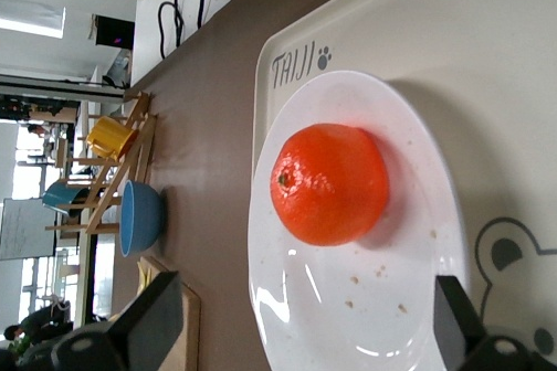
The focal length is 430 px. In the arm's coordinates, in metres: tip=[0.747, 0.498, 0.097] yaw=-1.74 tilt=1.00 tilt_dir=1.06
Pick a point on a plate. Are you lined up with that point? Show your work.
Plate: pixel (343, 311)
Where the gripper would land if it went straight down: (469, 262)
Offset right in the image ≈ -0.110 m
Offset up in the image ≈ -0.045 m
Image right, in the arm's axes = (cos(yaw), sin(yaw)) = (cos(-1.74), sin(-1.74)) = (-0.168, -0.986)
Image up, in the arm's axes = (-sin(yaw), cos(yaw)) = (0.986, -0.168)
Move = offset right · image right + offset up · image up = -0.110 · (-0.168, -0.986) + (-0.045) · (0.986, -0.168) = (-0.026, 0.116) m
Target = tip + move = (0.747, 0.498) + (-0.026, 0.116) = (0.721, 0.614) m
Length of the move = √((-0.026)² + 0.116²) = 0.119 m
Lined up (within 0.02 m)? 0.119 ≥ 0.02, so no
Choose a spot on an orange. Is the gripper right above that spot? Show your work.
Orange: pixel (328, 176)
Where the gripper would land if it went straight down: (469, 262)
Offset right in the image ≈ -0.050 m
Offset up in the image ≈ 0.045 m
Image right, in the arm's axes = (cos(yaw), sin(yaw)) = (cos(-1.74), sin(-1.74)) = (-0.168, -0.986)
Image up, in the arm's axes = (-sin(yaw), cos(yaw)) = (0.986, -0.168)
Move = offset right · image right + offset up · image up = -0.050 · (-0.168, -0.986) + 0.045 · (0.986, -0.168) = (0.053, 0.042) m
Target = tip + move = (0.747, 0.498) + (0.053, 0.042) = (0.800, 0.540) m
Length of the move = √(0.053² + 0.042²) = 0.068 m
Lined up (within 0.02 m)? 0.068 ≥ 0.02, so no
